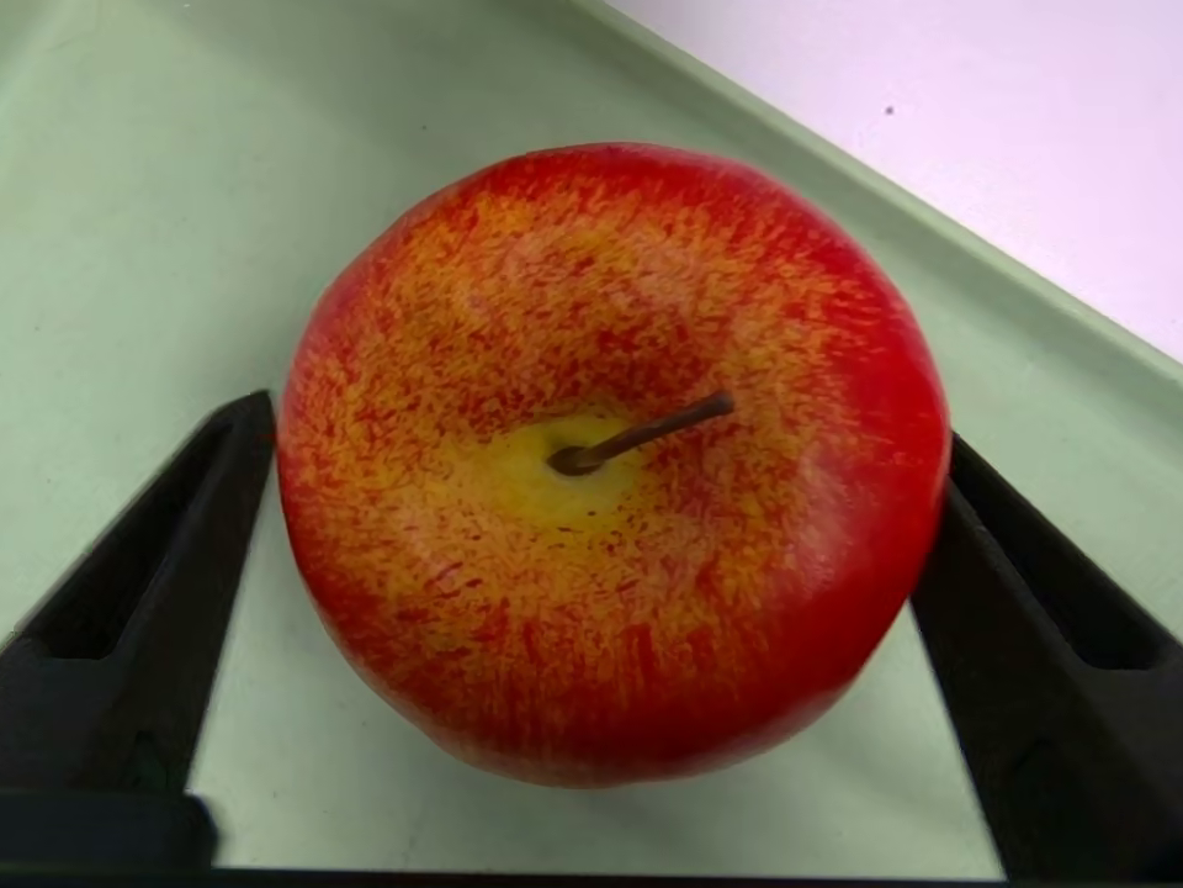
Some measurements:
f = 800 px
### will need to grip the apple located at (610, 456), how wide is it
6.9 centimeters.

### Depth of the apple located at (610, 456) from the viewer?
7.9 centimeters.

